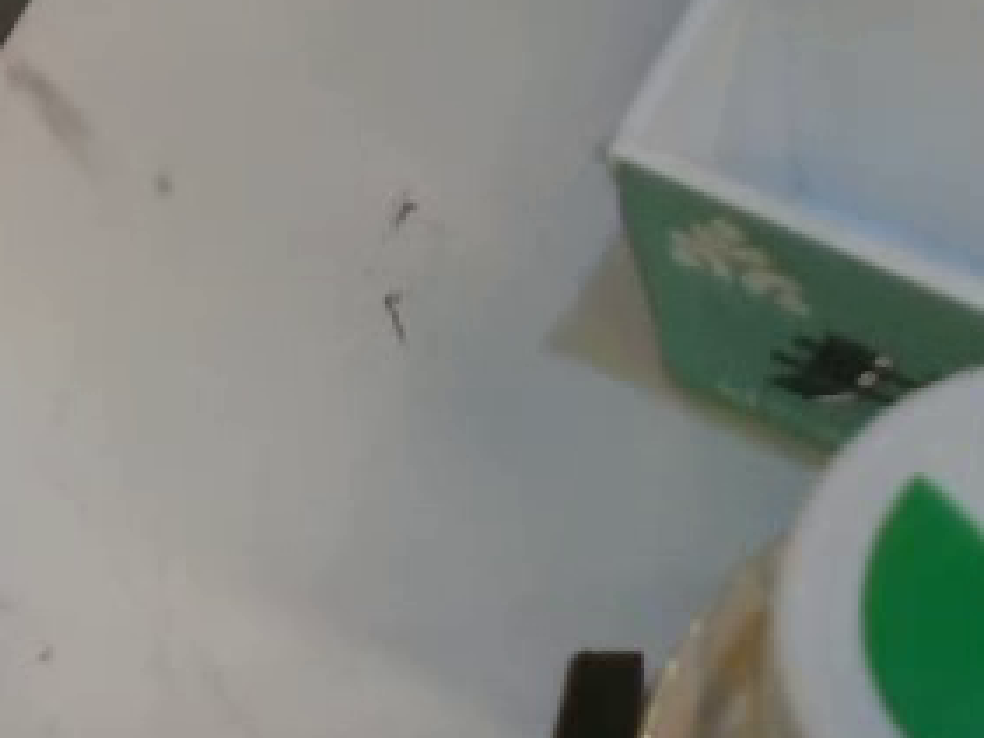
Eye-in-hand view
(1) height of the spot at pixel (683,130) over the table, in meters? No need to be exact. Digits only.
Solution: 0.07
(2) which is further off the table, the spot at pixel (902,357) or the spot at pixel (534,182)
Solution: spot at pixel (902,357)
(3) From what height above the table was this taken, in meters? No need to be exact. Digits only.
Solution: 0.33
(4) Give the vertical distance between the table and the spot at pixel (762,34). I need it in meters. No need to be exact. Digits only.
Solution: 0.07
